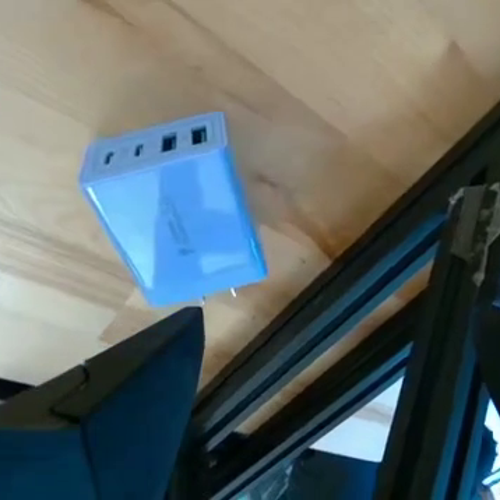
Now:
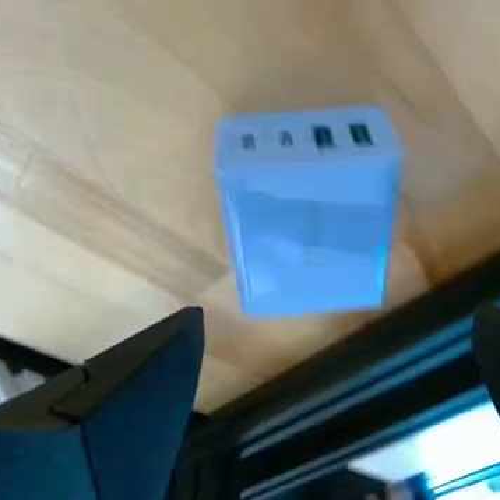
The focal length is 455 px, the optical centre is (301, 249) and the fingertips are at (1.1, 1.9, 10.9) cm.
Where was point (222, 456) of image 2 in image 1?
[188, 450]
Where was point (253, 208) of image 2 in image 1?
[122, 214]
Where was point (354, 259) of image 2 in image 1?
[225, 241]
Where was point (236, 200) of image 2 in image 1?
[104, 208]
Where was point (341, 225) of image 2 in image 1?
[202, 215]
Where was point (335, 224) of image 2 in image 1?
[197, 214]
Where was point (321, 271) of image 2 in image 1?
[197, 257]
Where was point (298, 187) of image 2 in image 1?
[153, 189]
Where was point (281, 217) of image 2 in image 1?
[148, 216]
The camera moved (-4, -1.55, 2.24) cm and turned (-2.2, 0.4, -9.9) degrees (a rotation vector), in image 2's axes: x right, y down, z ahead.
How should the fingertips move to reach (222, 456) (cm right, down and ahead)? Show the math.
Match in image 1: (188, 450)
Lens distortion: small
Without the rotation = (188, 450) rotated by (2.2, -0.4, 9.9) degrees = (155, 408)
Disparity in x = 155 - 222 = -67 px
Pixels from centre = 155 - 301 = -146 px
Depth = (focal length * move right - pixels from centre * move ahead) / disparity = (455 * (-4) - (-146) * 2.24) / (-67) = (-1820 - (-327.04)) / (-67) = -1492.96 / (-67) = 22.3 cm
Right of the camera = (x - centre x) * depth / focal length = (222 - 301) * 22.3 / 455 = -3.9 cm
Down from the camera = (y - centre y) * depth / focal length = (456 - 249) * 22.3 / 455 = 10.1 cm
From the fingertips = (right, down, depth) - fingertips = (-3.9, 10.1, 22.3) - (1.1, 1.9, 10.9) = (-5.0, 8.2, 11.4) cm
Between the fingers? no
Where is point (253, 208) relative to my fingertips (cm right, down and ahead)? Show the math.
Match in image 1: (122, 214)
Lens distortion: small
Without the rotation = (122, 214) rotated by (2.2, -0.4, 9.9) degrees = (128, 166)
Disparity in x = 128 - 253 = -125 px
Pixels from centre = 128 - 301 = -173 px
Depth = (focal length * move right - pixels from centre * move ahead) / disparity = (455 * (-4) - (-173) * 2.24) / (-125) = (-1820 - (-387.52)) / (-125) = -1432.48 / (-125) = 11.5 cm
Right of the camera = (x - centre x) * depth / focal length = (253 - 301) * 11.5 / 455 = -1.2 cm
Down from the camera = (y - centre y) * depth / focal length = (208 - 249) * 11.5 / 455 = -1.0 cm
From the fingertips = (right, down, depth) - fingertips = (-1.2, -1.0, 11.5) - (1.1, 1.9, 10.9) = (-2.3, -2.9, 0.6) cm
Between the fingers? no
